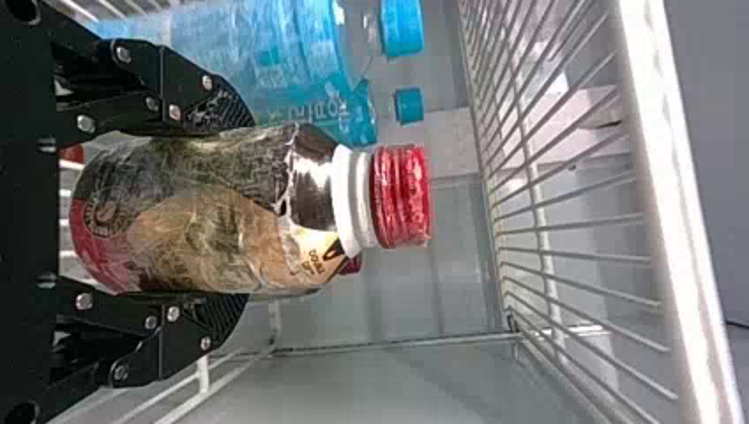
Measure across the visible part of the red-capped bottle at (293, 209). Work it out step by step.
Real span ≈ 13.2 cm
Opposite edges: (73, 231), (430, 196)
Span in the image = √((430 − 73)² + (231 − 196)²) = 359 px
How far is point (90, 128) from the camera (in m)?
0.098
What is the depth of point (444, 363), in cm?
36.2
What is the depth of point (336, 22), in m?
0.198
